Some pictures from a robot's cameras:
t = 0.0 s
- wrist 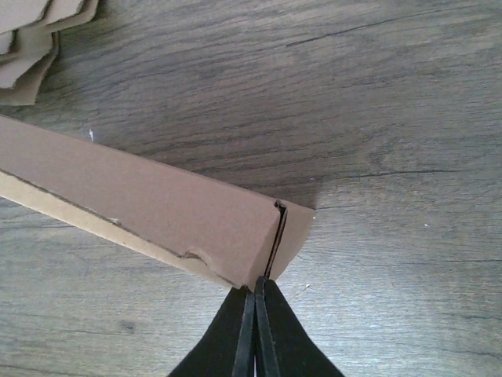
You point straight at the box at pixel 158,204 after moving 3.2 centimetres to the left and 2.4 centimetres up.
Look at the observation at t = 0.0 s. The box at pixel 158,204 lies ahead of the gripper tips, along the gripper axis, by 1.7 centimetres.
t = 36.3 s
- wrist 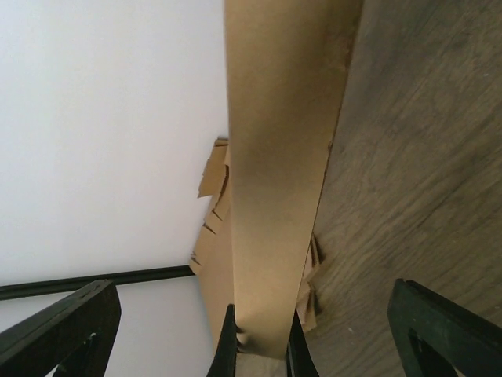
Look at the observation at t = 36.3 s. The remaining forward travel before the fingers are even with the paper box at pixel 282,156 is 1.7 centimetres.
